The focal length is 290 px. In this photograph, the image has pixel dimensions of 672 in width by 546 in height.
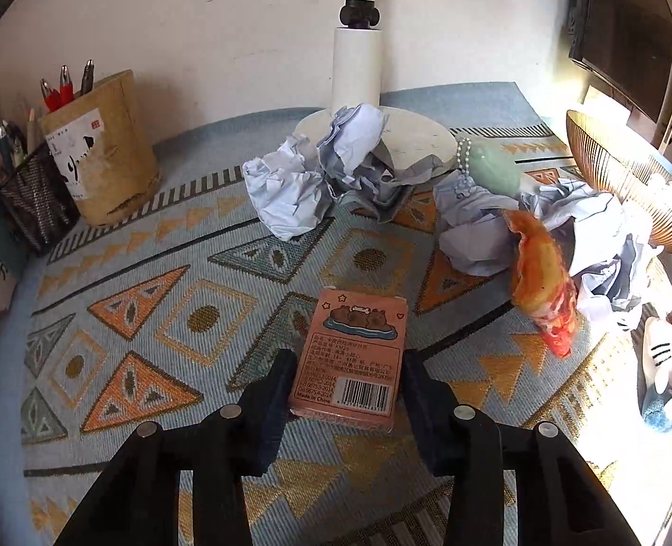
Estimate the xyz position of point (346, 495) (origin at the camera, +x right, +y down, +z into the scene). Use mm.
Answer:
(4, 87, 90)

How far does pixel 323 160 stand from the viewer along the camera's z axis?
154mm

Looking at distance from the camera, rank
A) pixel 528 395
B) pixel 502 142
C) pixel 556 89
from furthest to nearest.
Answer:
pixel 556 89 > pixel 502 142 > pixel 528 395

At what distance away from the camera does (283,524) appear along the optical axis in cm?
8.1

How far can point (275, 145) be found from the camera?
0.859ft

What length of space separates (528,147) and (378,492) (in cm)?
39.9

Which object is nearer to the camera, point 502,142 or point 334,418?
point 334,418

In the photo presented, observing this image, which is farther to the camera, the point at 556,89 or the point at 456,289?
the point at 556,89

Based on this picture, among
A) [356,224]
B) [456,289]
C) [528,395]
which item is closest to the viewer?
[528,395]

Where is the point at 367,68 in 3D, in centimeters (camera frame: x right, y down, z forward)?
(2.7, -18.8, 21.9)

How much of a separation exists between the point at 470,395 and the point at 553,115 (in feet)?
2.217

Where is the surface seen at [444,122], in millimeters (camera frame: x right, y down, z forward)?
(134, -189, 311)

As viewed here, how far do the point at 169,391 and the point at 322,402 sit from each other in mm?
79

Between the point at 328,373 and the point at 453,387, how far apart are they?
0.060m

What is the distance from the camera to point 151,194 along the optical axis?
8.53 inches

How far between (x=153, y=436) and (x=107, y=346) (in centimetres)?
10.7

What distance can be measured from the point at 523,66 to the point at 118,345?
2.101 ft

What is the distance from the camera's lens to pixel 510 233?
0.120 m

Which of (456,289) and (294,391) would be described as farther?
(456,289)

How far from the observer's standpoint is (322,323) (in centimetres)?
11.9

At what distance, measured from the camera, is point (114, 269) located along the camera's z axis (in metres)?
0.166

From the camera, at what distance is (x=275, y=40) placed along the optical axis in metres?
0.228

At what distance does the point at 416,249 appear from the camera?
0.569ft
